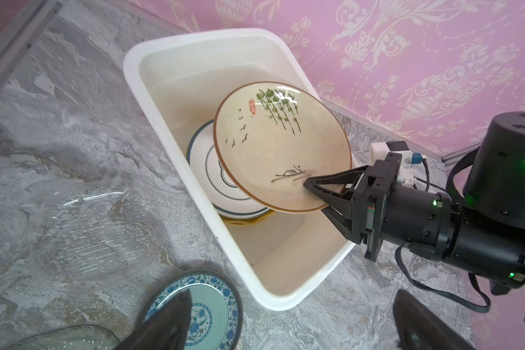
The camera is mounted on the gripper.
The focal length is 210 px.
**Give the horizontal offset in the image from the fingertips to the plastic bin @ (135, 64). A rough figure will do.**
0.17 m left

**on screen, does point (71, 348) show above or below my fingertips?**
Below

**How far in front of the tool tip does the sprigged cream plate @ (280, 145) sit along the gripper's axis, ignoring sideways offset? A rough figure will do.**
0.22 m

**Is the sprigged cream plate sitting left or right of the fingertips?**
Left

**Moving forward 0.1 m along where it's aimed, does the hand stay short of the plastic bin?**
Yes

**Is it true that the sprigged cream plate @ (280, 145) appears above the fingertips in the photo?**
Yes

